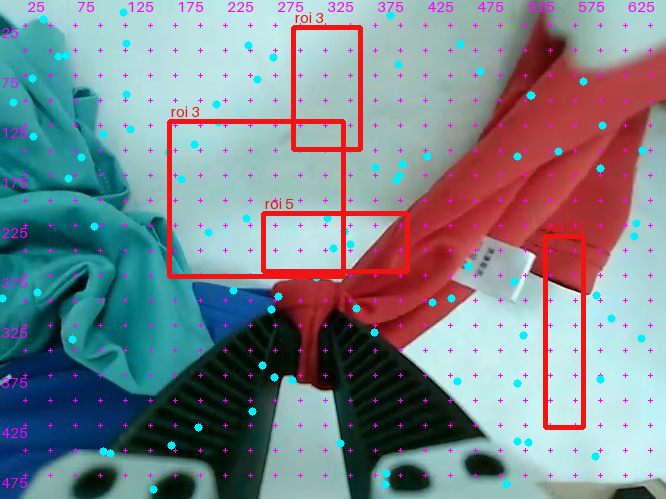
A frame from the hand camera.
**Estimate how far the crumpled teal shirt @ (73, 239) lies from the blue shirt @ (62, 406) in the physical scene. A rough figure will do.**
Approximately 9 cm

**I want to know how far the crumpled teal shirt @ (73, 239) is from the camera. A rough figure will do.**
Approximately 21 cm

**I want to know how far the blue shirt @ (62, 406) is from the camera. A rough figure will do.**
Approximately 24 cm

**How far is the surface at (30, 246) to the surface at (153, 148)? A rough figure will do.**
Approximately 7 cm

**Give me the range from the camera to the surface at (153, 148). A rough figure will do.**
Approximately 25 cm

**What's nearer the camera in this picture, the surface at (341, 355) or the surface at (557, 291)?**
The surface at (341, 355)

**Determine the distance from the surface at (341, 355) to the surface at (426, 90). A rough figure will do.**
Approximately 15 cm

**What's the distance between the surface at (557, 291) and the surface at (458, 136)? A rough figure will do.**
Approximately 9 cm

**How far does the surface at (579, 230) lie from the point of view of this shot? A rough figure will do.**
Approximately 20 cm

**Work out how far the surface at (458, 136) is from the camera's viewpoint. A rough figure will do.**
Approximately 22 cm

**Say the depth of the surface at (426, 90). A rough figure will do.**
Approximately 22 cm

